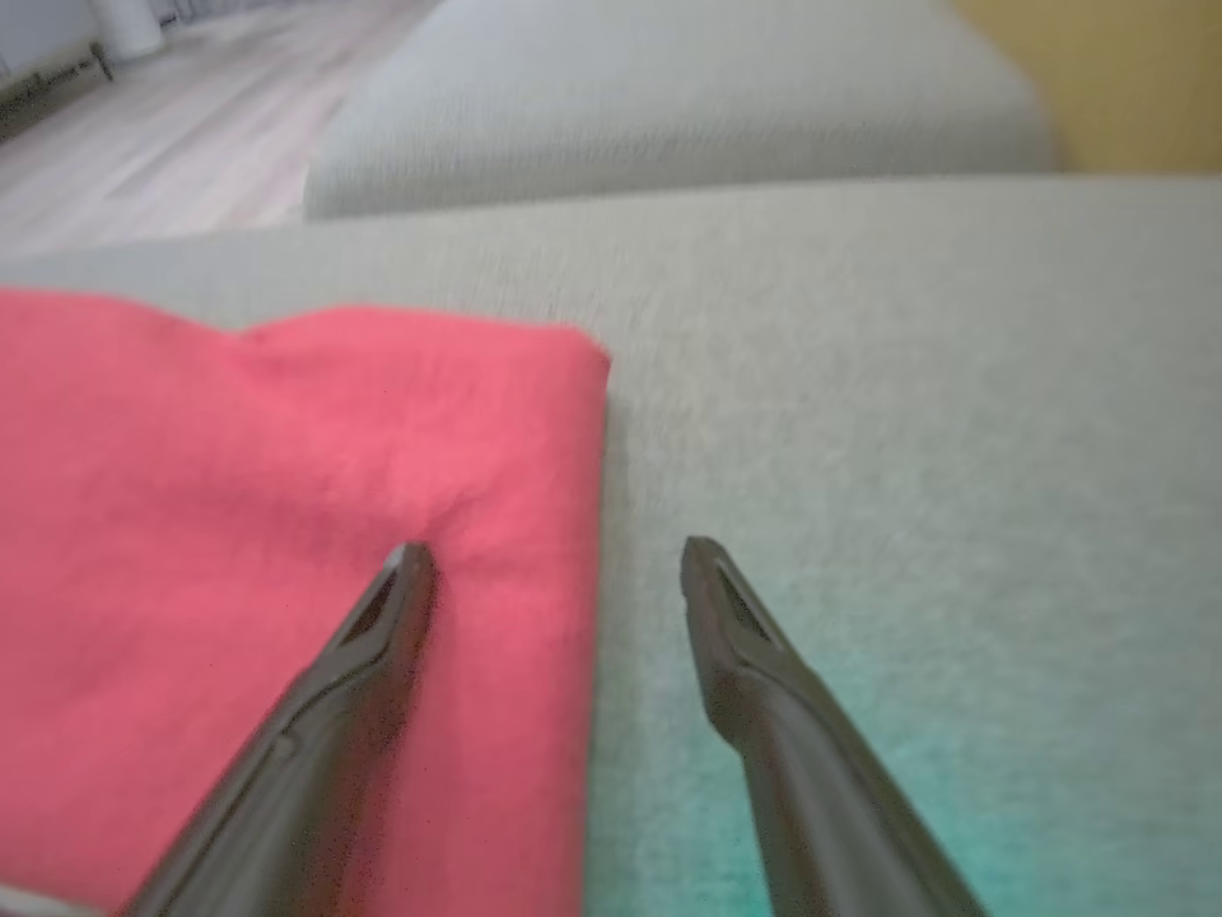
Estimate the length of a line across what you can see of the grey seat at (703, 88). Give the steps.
Physical size ≈ 49.4 cm
Opposite edges: (341, 112), (1013, 68)
Size in pixels = √((1013 − 341)² + (112 − 68)²) = 673 px
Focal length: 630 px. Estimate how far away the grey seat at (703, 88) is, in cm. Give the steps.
Distance = focal length × physical size ÷ size in pixels = 630 × 49.4 ÷ 673 = 46.2 cm
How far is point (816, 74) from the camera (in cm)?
40.9
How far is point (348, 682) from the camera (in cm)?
7.9
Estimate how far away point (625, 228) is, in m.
0.240
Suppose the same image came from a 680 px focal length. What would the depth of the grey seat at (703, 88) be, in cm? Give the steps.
Distance = focal length × physical size ÷ size in pixels = 680 × 49.4 ÷ 673 = 49.9 cm
